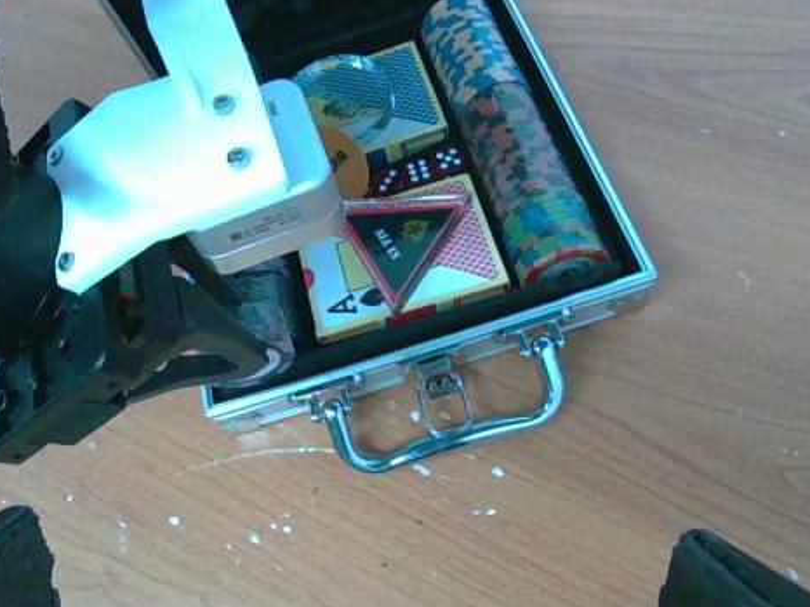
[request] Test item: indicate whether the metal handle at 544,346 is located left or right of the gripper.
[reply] right
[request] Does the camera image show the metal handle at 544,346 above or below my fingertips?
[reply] above
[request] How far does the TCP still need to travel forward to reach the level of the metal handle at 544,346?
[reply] 18.2 cm
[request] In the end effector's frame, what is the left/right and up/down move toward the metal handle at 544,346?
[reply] 7.8 cm right / 7.3 cm down
